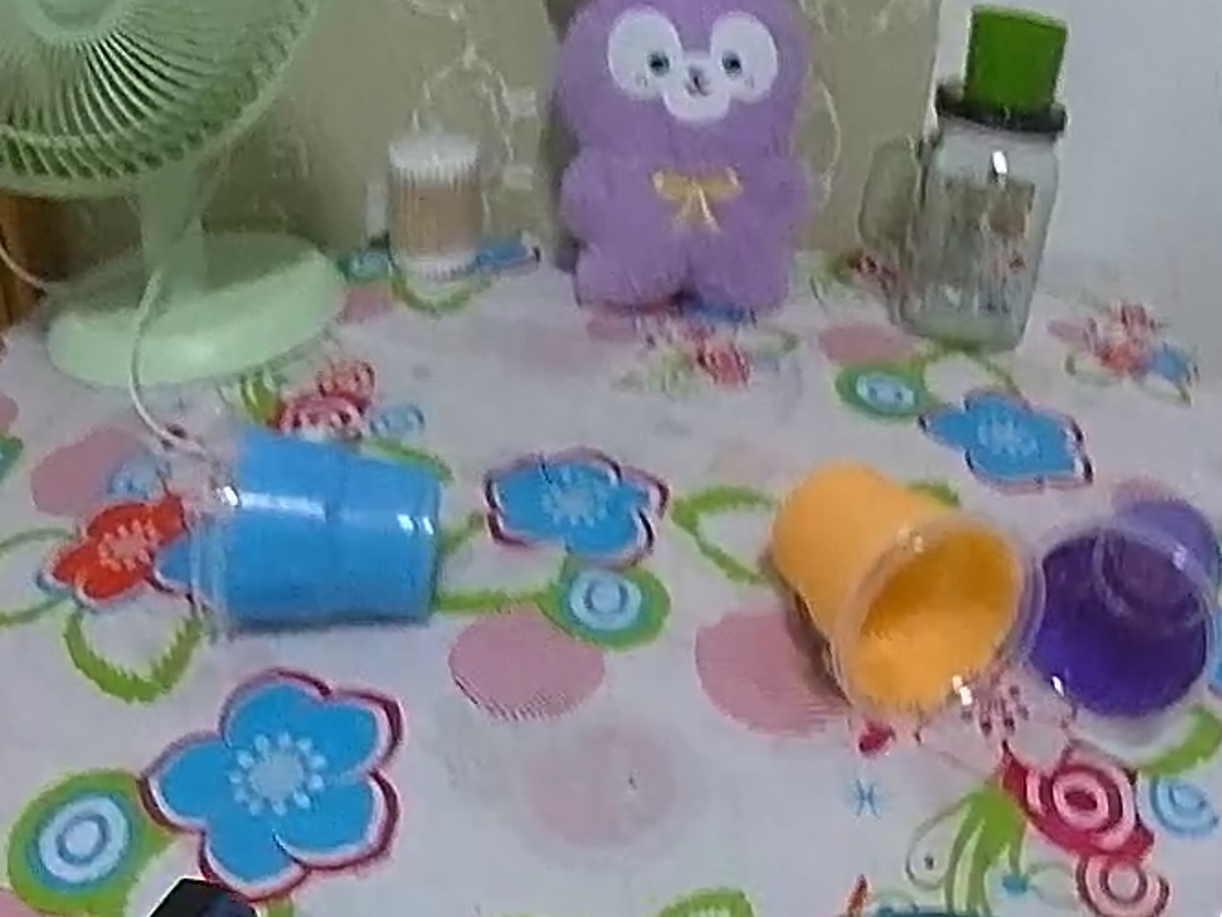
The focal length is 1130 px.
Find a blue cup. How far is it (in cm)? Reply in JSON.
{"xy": [329, 537], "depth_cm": 35.6}
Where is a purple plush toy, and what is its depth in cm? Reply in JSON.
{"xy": [688, 133], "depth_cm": 56.4}
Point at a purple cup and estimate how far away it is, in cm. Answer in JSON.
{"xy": [1129, 601], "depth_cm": 39.1}
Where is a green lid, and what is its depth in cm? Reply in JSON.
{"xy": [1015, 57], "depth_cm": 52.7}
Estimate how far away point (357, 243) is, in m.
0.663
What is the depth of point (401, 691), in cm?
36.8
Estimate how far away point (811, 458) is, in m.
0.506
